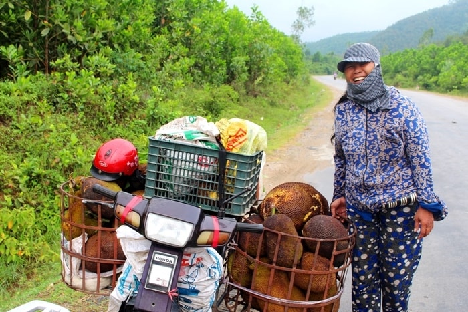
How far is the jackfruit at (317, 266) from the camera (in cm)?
212.5
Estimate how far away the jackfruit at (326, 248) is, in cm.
216.0
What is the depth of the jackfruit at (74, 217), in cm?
235.0
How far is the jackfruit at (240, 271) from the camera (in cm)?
228.3
